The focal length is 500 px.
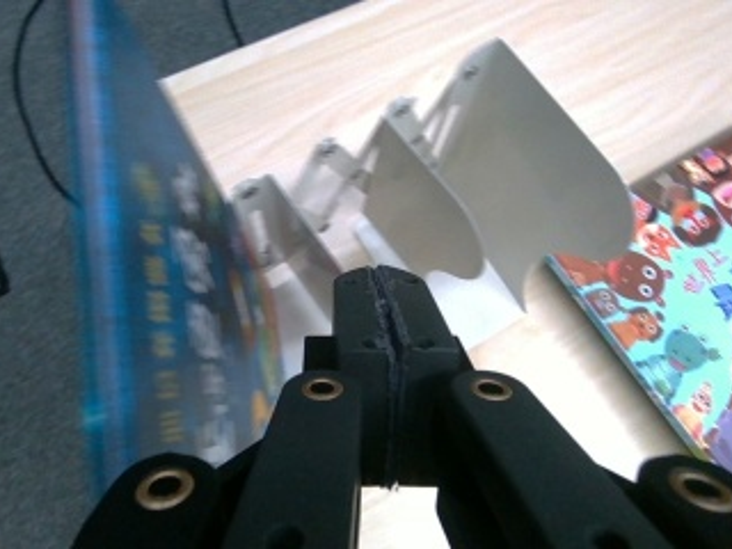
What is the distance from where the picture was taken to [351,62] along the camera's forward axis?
47.7cm

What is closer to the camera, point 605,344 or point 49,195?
point 605,344

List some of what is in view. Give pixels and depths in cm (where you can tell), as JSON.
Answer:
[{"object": "blurred blue book", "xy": [156, 284]}, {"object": "rack", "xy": [488, 193], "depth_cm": 37.1}]

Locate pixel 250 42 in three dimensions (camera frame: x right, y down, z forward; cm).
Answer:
(-29.9, -59.9, 125.8)

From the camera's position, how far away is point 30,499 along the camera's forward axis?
87.5 centimetres

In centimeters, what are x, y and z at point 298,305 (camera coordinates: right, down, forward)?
(-5.4, 2.5, 39.3)

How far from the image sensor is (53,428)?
916 millimetres

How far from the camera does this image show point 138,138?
0.431 ft

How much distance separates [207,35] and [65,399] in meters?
0.938

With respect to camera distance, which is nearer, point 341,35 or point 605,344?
point 605,344

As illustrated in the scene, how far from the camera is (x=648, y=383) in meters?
0.372

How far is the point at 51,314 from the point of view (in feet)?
3.223

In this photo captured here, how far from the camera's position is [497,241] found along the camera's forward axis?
0.394 m

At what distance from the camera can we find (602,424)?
394 mm

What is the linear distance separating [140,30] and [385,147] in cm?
123.9

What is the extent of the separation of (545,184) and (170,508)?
0.988ft

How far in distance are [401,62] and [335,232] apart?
190 mm

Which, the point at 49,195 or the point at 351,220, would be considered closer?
the point at 351,220
